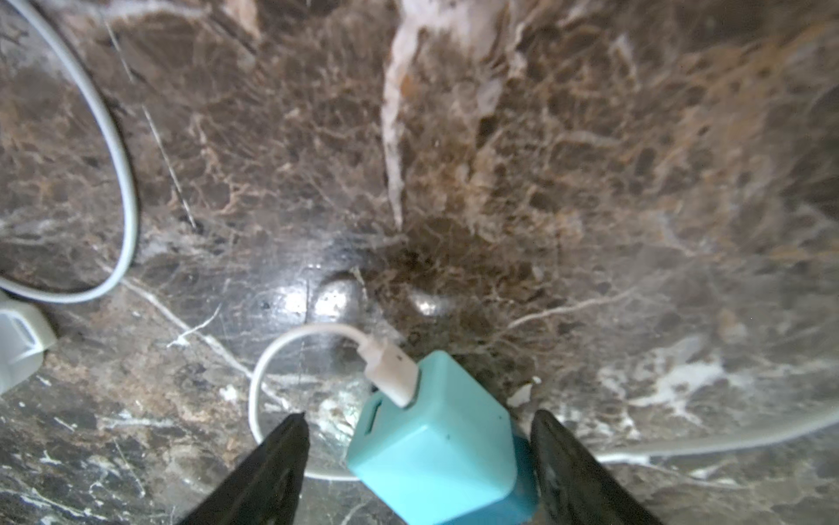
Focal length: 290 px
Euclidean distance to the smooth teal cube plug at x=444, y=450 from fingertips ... 2.0 cm.
